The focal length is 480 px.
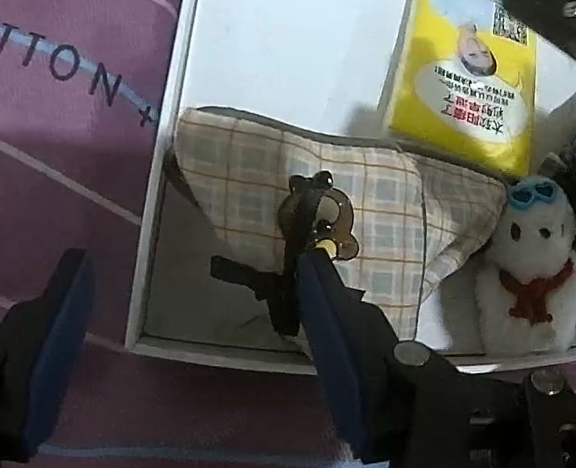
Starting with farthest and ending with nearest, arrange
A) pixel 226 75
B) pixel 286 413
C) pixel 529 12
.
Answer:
pixel 226 75 > pixel 286 413 > pixel 529 12

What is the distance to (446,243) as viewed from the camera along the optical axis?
155 millimetres

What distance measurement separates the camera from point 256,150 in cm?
13.5

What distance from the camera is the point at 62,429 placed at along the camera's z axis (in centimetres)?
12.9

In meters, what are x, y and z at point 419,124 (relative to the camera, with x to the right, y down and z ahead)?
(0.055, -0.043, 0.190)

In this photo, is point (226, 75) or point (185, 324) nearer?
point (185, 324)

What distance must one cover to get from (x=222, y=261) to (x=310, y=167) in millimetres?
37

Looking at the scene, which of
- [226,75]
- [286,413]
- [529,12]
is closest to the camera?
[529,12]

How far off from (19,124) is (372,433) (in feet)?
0.446

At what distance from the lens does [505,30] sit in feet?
0.667

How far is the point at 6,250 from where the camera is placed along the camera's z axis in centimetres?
13.0

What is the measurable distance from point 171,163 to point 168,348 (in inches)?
2.16

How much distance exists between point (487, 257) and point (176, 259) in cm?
12.7

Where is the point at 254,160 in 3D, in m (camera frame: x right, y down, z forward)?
(-0.009, -0.021, 0.135)

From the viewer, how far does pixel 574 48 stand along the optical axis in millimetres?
110

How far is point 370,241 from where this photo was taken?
14.2 cm

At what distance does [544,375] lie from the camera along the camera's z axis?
8.1 centimetres

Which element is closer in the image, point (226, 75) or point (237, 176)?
point (237, 176)

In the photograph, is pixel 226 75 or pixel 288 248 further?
pixel 226 75

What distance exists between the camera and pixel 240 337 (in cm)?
16.9

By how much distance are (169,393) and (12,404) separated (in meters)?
0.083

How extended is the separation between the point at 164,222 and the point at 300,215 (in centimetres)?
5.2

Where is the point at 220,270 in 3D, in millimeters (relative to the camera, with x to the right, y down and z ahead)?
(-19, 10, 135)
